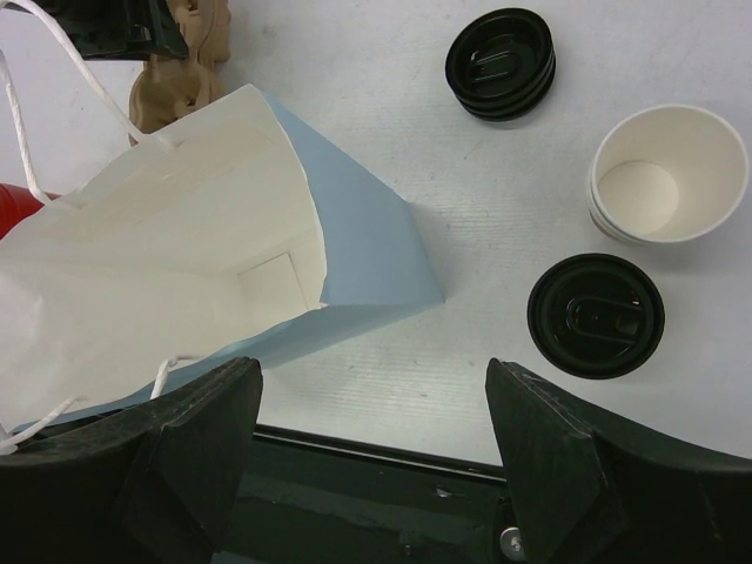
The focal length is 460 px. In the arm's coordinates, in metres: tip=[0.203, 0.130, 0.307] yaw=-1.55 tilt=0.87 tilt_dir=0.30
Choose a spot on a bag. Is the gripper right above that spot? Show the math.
Bag: at (154, 270)
Spot straight below the gripper: (469, 289)
Offset right in the image ≈ -0.250 m
Offset up in the image ≈ 0.016 m
Image right, in the arm's axes = (cos(yaw), sin(yaw)) = (cos(-1.55), sin(-1.55)) = (0.021, -1.000)
Image up, in the arm's axes = (-sin(yaw), cos(yaw)) = (1.000, 0.021)
Move = offset right × image right + offset up × image up = -0.250 × (0.021, -1.000) + 0.016 × (1.000, 0.021) = (0.011, 0.250) m
New position = tip + move = (0.203, 0.130) + (0.011, 0.250) = (0.214, 0.380) m
Length of the move = √(0.011² + 0.250²) = 0.250 m
Lined up (within 0.02 m)? 0.250 ≥ 0.02, so no
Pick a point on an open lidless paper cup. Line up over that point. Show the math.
Open lidless paper cup: at (669, 175)
Spot straight below the gripper: (469, 289)
Offset right in the image ≈ 0.158 m
Offset up in the image ≈ 0.095 m
Image right, in the arm's axes = (cos(yaw), sin(yaw)) = (cos(-1.55), sin(-1.55)) = (0.021, -1.000)
Image up, in the arm's axes = (-sin(yaw), cos(yaw)) = (1.000, 0.021)
Move = offset right × image right + offset up × image up = 0.158 × (0.021, -1.000) + 0.095 × (1.000, 0.021) = (0.098, -0.156) m
New position = tip + move = (0.203, 0.130) + (0.098, -0.156) = (0.301, -0.026) m
Length of the move = √(0.098² + (-0.156)²) = 0.184 m
Lined up before the move (within 0.02 m)? 0.184 ≥ 0.02, so no
